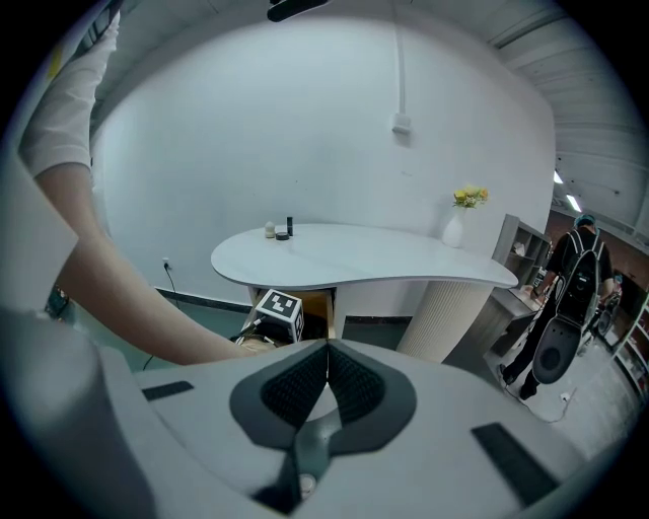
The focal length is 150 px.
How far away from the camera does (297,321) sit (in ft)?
0.822

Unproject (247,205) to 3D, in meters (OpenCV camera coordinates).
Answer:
(-0.456, -0.343, 0.789)

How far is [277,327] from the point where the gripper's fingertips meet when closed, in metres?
0.155

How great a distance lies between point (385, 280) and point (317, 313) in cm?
26.5

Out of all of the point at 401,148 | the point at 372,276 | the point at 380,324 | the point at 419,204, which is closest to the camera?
the point at 372,276

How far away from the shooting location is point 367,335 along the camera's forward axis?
110.9cm

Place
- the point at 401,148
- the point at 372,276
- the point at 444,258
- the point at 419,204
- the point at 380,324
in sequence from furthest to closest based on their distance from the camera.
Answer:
the point at 380,324 → the point at 419,204 → the point at 401,148 → the point at 444,258 → the point at 372,276

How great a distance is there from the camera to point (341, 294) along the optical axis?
50.1 centimetres

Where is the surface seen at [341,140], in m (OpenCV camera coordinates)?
(0.070, -0.625, 0.642)

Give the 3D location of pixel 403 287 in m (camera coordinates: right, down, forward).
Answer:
(0.544, 0.163, 1.028)

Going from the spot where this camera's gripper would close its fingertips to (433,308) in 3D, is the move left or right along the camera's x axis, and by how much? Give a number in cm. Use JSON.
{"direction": "right", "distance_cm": 49.8}

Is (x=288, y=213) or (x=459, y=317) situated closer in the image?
(x=459, y=317)

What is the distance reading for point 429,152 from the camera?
0.635 m

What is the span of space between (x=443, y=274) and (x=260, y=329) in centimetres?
45.5

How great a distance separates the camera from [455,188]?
70.6 cm

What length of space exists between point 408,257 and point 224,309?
142.2 cm

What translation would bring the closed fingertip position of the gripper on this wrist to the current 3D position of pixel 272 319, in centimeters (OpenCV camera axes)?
(-7.9, 3.4, 11.8)

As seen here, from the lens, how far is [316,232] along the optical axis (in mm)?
643

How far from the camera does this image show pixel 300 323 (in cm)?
27.2

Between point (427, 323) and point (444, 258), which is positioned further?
point (427, 323)

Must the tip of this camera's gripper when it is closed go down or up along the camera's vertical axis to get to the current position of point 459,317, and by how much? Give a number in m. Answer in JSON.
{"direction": "down", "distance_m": 0.173}

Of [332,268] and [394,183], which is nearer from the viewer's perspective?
[332,268]

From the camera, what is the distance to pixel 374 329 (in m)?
1.150

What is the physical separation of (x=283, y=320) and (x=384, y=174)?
2.724 feet

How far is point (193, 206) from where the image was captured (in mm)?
777

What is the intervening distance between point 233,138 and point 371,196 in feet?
2.730

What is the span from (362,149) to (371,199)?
26.4 cm
